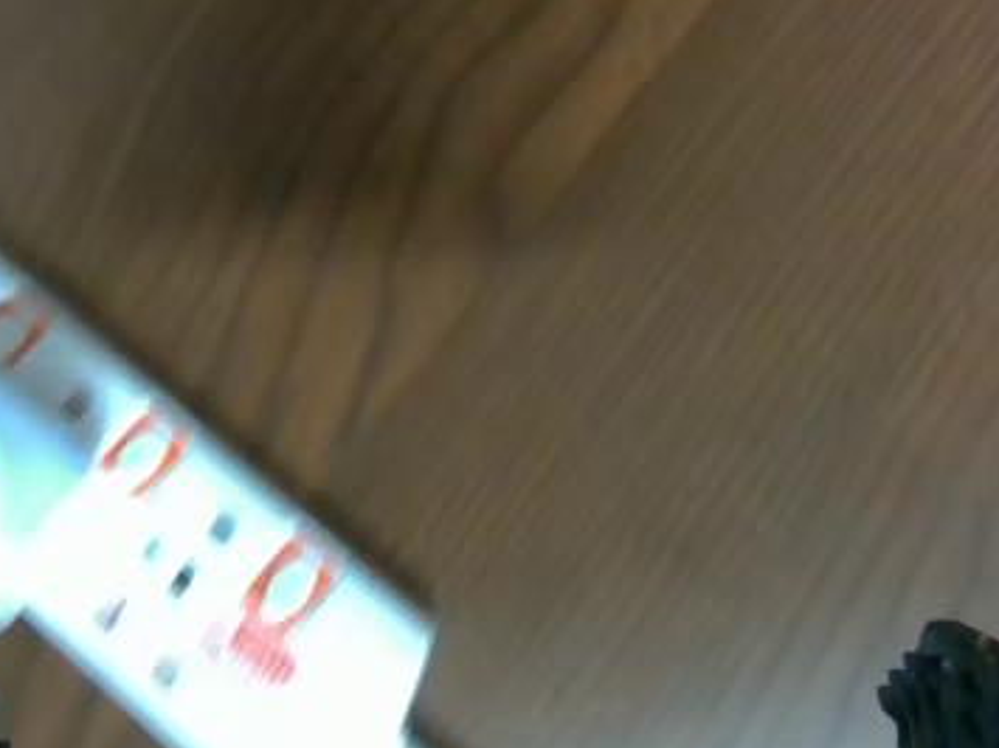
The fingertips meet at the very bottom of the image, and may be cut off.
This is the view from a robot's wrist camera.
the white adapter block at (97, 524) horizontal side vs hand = Left
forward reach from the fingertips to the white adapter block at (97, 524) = 13.8 centimetres
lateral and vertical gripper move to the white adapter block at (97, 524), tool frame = Left 8.6 centimetres, down 6.1 centimetres
